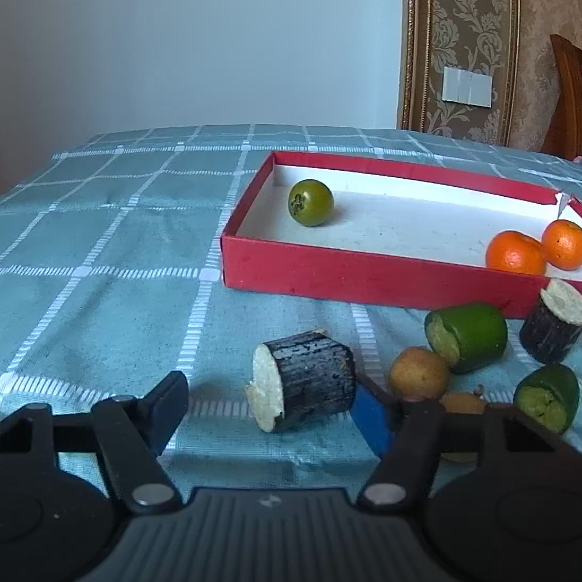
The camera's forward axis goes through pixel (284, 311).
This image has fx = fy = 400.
Prompt: What is the 3D position of the dark sugarcane chunk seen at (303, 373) relative to the camera, given as x, y, z in inches with axes x right, y down, z forward?
Response: (0.5, 1.2, 5.4)

